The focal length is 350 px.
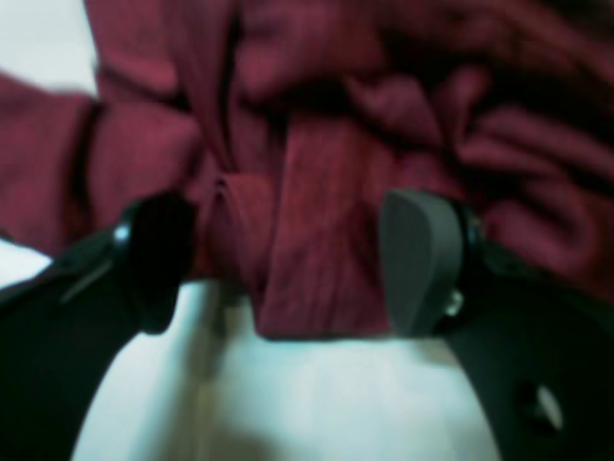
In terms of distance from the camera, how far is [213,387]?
115 millimetres

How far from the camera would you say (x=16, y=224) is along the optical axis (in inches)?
3.81

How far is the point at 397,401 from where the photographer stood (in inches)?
4.67

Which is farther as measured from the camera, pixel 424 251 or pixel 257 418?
pixel 257 418

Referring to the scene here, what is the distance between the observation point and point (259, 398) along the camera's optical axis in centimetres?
11.5

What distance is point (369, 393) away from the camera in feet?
0.39

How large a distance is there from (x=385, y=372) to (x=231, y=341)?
0.06 m

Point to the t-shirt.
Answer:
[320,159]

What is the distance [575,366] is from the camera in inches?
2.27

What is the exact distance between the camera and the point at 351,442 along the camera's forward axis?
0.11 metres

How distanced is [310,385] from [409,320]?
0.05 m

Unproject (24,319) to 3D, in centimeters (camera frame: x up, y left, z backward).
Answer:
(-1.4, 4.5, -5.3)

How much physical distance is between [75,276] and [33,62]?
0.435 ft

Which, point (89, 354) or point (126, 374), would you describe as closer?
point (89, 354)

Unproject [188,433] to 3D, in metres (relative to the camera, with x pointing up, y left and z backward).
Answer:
(-0.066, 0.039, -0.110)

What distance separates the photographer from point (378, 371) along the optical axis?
122 millimetres

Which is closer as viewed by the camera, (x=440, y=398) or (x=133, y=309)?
(x=133, y=309)

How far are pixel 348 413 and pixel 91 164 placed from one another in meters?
0.12
